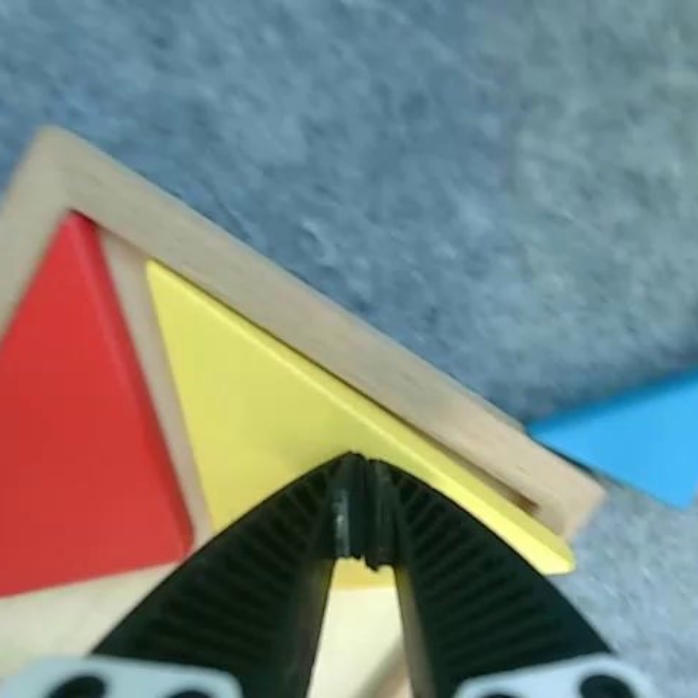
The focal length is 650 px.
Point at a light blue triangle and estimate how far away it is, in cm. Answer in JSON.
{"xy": [660, 428], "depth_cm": 12.3}
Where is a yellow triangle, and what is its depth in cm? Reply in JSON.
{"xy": [253, 400], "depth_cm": 12.0}
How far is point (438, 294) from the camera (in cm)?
12.6
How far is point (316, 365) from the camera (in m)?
0.122
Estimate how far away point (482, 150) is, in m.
0.119
